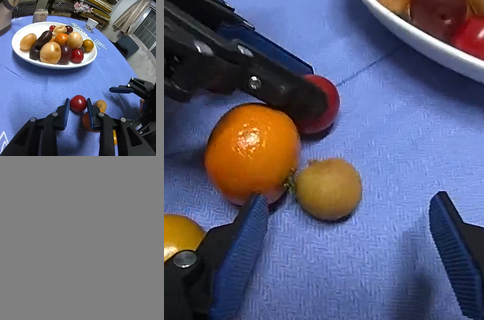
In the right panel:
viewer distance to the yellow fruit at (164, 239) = 9.8 centimetres
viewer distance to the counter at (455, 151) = 16.3 centimetres
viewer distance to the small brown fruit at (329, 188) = 12.6 centimetres
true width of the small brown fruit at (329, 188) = 2.9 centimetres
